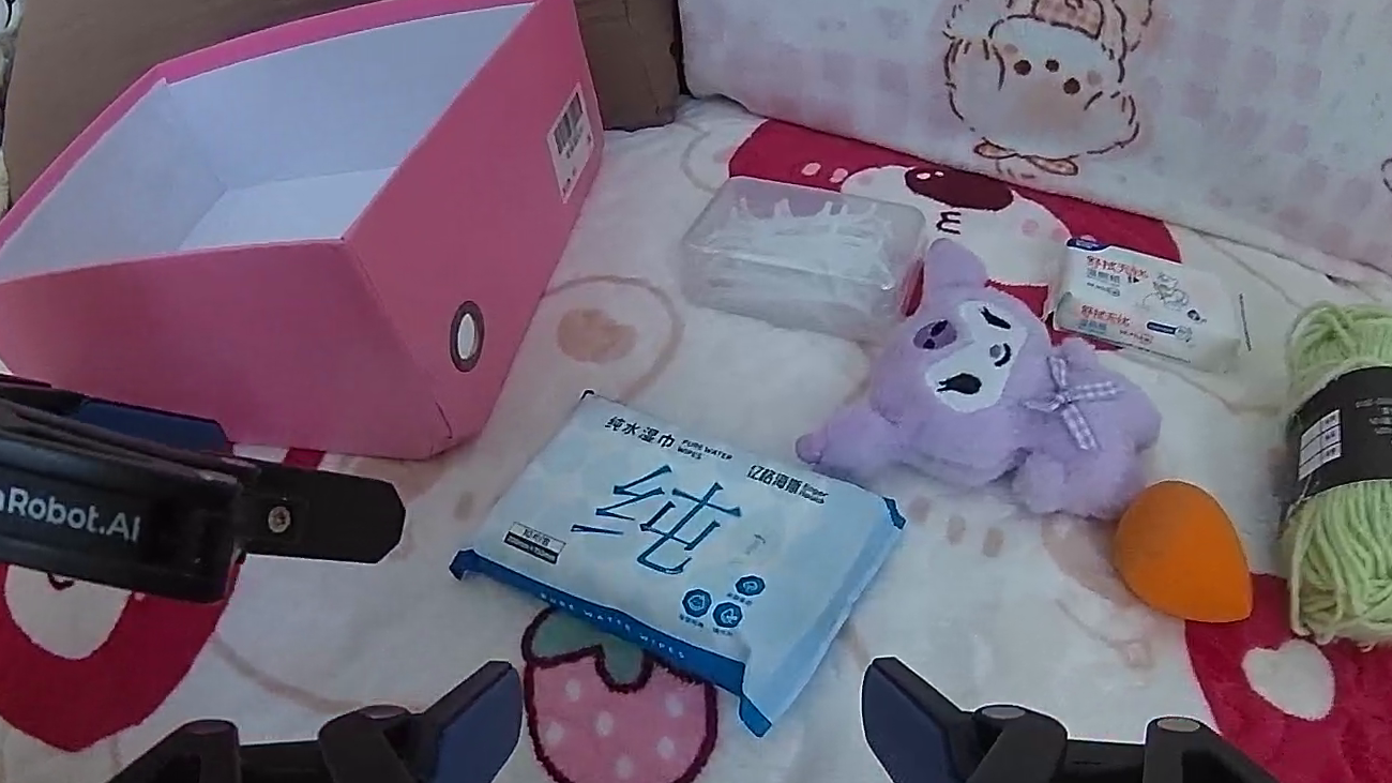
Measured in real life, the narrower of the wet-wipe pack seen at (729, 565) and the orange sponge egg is the orange sponge egg.
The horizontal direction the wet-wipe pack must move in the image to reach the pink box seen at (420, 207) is left.
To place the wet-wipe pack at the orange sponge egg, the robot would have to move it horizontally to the right in the image.
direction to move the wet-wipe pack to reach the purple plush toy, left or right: right
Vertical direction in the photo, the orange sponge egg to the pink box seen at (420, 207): up.
